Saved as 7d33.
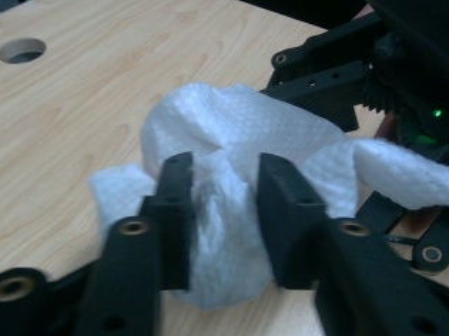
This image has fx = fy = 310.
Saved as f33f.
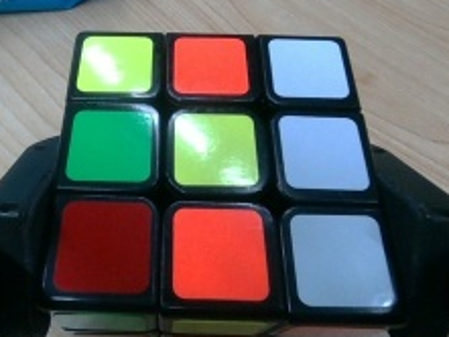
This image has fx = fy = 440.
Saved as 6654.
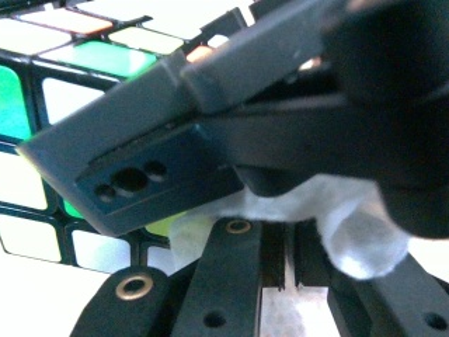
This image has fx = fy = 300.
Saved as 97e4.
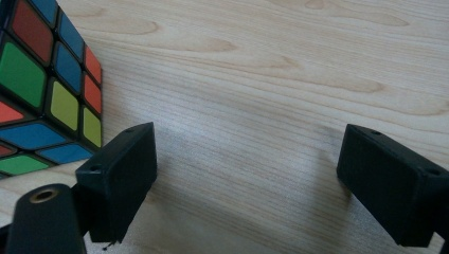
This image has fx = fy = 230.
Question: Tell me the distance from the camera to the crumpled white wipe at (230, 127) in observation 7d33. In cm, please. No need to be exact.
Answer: 12

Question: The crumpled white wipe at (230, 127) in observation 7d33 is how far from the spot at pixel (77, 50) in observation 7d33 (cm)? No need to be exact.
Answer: 28

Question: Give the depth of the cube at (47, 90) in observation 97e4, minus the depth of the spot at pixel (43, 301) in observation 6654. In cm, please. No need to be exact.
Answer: -7

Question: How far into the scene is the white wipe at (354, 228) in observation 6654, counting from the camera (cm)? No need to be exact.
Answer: 8

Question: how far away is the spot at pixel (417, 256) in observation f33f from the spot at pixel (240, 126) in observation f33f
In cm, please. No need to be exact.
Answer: 3

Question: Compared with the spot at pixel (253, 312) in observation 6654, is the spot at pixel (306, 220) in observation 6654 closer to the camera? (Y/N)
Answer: N

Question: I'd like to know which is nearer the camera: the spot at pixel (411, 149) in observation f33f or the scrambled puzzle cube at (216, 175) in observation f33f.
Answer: scrambled puzzle cube at (216, 175) in observation f33f

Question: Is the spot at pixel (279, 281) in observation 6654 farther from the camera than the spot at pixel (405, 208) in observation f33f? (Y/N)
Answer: Y

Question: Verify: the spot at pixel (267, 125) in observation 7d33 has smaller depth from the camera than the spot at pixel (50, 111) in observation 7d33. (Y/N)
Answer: Y

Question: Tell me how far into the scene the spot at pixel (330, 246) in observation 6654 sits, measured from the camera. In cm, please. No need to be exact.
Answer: 8

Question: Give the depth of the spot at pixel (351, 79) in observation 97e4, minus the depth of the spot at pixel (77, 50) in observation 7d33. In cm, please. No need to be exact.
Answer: -20

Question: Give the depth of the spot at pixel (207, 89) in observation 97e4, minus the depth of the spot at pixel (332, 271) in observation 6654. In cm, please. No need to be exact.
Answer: 4

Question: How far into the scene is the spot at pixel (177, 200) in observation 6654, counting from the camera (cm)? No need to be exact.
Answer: 6

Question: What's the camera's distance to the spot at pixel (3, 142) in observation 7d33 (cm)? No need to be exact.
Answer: 24

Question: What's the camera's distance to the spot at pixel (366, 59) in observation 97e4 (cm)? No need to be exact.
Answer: 13

